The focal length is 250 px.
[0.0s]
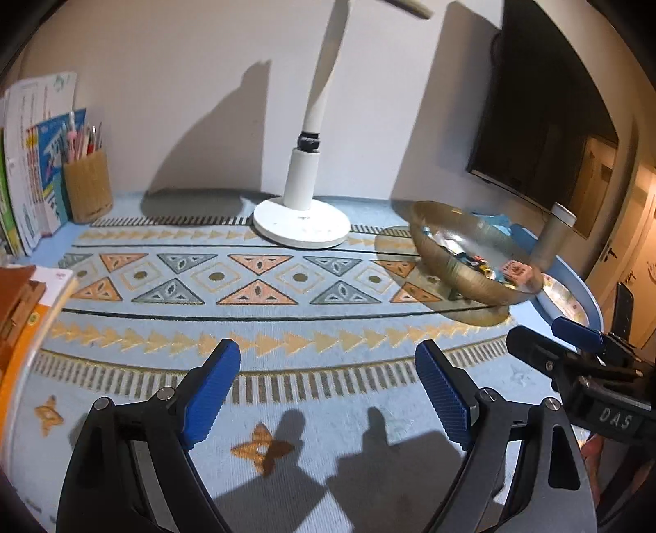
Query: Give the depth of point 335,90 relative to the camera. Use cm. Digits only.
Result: 35.8
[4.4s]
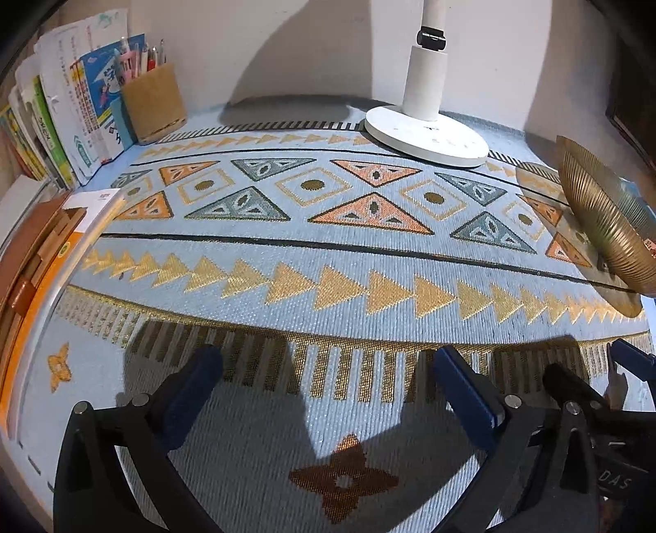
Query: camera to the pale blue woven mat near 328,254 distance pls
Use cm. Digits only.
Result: 14.9
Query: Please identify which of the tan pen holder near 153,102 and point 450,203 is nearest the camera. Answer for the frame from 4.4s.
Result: point 450,203
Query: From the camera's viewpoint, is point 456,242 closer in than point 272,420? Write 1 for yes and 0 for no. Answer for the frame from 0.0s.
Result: 0
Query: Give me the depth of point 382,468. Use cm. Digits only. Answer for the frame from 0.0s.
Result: 14.3
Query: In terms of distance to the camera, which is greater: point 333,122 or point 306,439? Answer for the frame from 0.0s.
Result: point 333,122
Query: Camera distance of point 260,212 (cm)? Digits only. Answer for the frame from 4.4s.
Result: 17.3
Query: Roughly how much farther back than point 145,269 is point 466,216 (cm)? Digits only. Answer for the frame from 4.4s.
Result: 3.1
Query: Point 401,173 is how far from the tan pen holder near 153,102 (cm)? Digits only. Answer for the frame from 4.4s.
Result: 37.2
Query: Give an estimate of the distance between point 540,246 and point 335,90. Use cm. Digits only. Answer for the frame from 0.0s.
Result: 56.8
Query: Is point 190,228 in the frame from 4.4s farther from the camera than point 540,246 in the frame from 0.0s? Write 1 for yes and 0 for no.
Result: 0
